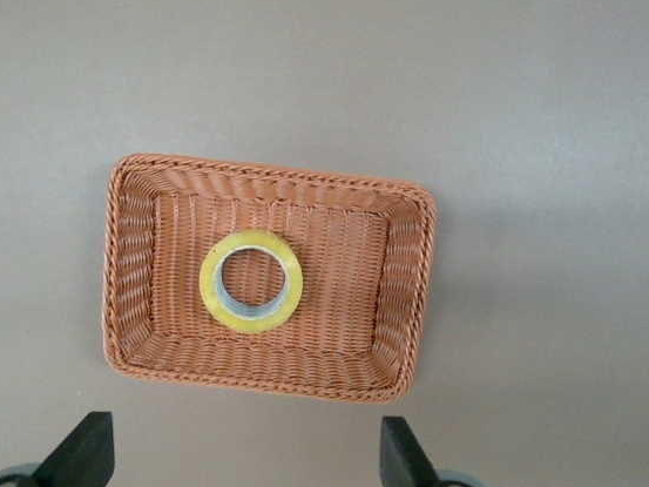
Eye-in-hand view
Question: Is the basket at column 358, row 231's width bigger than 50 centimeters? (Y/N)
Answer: N.

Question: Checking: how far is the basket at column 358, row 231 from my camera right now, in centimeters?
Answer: 53.3 centimeters.

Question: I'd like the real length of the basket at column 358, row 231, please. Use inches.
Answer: 13.6 inches.

